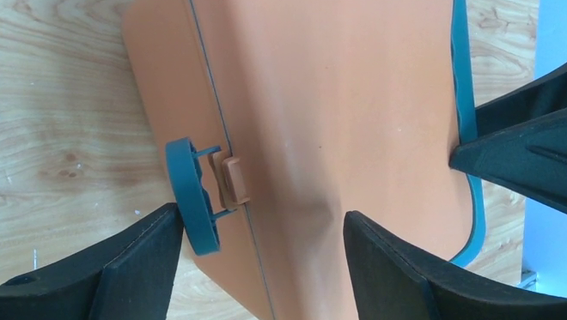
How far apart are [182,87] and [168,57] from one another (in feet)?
0.056

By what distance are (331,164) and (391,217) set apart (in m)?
0.049

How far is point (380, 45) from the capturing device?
16.9 centimetres

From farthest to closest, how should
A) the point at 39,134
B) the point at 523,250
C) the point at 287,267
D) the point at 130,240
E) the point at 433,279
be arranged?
1. the point at 523,250
2. the point at 39,134
3. the point at 287,267
4. the point at 130,240
5. the point at 433,279

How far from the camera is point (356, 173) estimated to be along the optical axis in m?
0.166

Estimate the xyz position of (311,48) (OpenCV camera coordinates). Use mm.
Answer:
(11, -43, 146)

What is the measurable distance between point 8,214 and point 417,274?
0.774ft

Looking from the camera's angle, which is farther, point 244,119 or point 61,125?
point 61,125

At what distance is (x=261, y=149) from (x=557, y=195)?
16.0cm

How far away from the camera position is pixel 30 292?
0.187 feet

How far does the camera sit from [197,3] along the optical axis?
14.0 cm

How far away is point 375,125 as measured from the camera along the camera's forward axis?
172 mm

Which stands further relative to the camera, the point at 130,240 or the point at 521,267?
the point at 521,267

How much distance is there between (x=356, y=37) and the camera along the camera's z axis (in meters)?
0.160

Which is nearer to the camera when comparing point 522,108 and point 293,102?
point 293,102

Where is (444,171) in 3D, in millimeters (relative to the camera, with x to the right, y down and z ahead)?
(88, 6, 208)

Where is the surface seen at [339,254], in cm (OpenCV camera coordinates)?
(2.5, 4.2, 16.4)

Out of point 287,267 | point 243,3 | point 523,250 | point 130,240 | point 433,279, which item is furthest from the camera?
point 523,250

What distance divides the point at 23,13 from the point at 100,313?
21.6 centimetres

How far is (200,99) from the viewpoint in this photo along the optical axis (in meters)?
0.164

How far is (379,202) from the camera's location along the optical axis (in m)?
0.177

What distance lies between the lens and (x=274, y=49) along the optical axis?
0.137 metres

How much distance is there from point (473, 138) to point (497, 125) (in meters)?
0.029
